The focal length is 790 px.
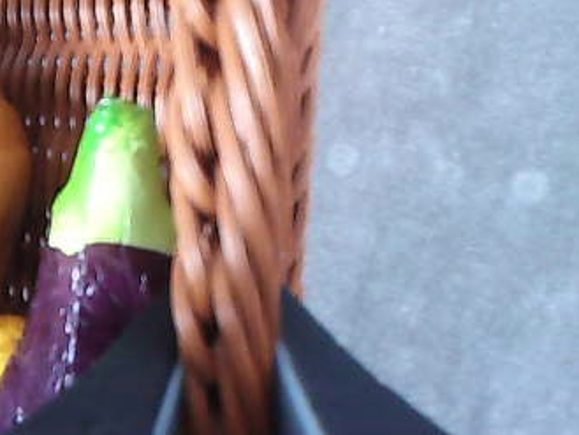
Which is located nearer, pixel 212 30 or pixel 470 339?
pixel 212 30

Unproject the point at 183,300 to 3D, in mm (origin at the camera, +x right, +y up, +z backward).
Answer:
(-14, -11, -102)

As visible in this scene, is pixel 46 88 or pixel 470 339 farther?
pixel 470 339

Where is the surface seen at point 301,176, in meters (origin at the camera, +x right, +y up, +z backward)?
(0.002, 0.006, -0.121)

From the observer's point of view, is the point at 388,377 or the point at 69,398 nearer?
the point at 69,398

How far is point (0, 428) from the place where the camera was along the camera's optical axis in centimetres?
14.6

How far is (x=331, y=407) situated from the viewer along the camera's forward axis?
0.297ft

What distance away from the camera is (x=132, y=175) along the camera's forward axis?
144mm

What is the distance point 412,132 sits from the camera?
0.887 ft

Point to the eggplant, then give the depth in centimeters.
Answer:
(90, 287), 14.1 centimeters

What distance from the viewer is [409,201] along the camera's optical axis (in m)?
0.270

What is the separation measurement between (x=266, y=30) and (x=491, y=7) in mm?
183

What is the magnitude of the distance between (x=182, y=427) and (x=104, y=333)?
0.142 feet

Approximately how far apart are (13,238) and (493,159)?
15.2cm

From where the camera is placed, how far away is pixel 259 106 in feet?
0.333

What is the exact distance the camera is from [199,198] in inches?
4.00

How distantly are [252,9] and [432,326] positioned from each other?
0.182 meters

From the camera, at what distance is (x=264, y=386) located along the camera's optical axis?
105mm
